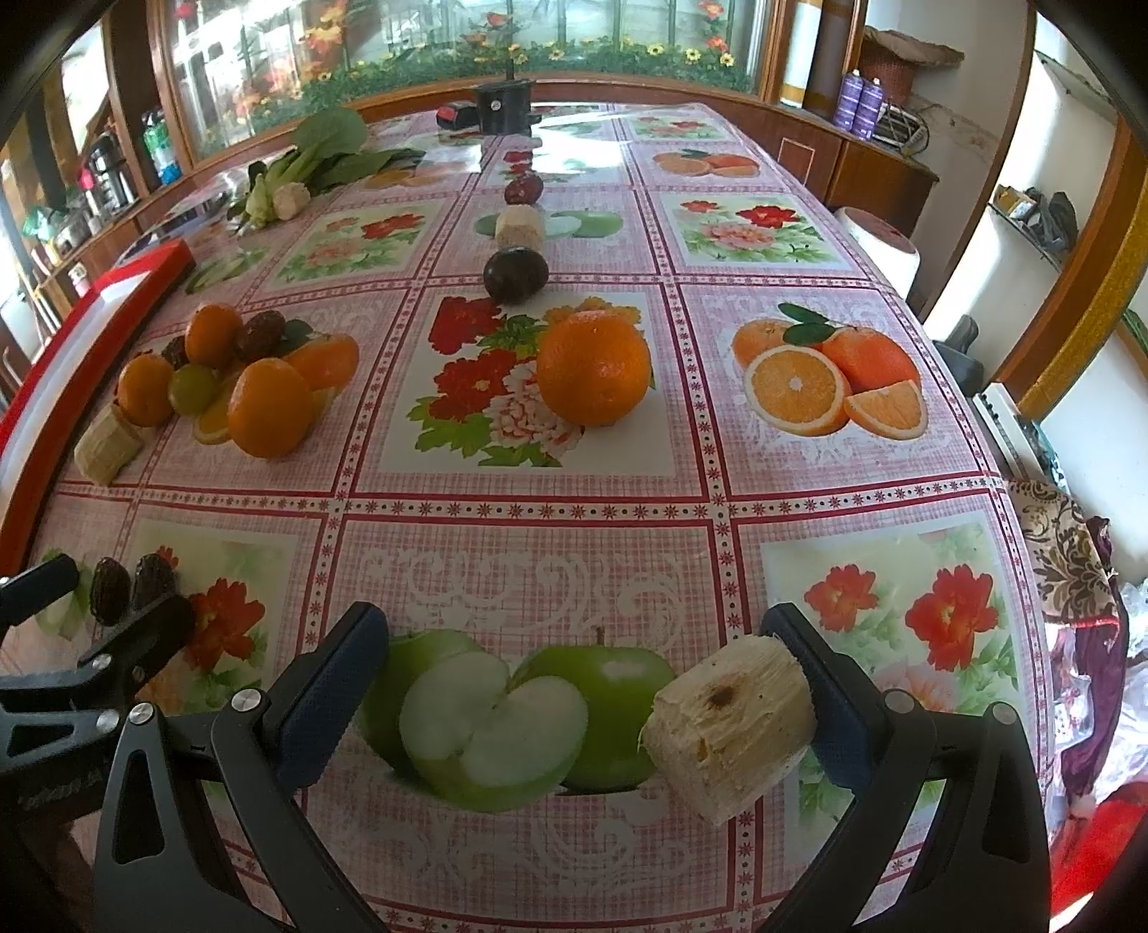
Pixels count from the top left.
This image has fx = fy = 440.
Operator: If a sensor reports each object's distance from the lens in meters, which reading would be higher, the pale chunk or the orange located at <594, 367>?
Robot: the pale chunk
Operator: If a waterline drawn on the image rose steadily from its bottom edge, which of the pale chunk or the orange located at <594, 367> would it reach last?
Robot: the pale chunk
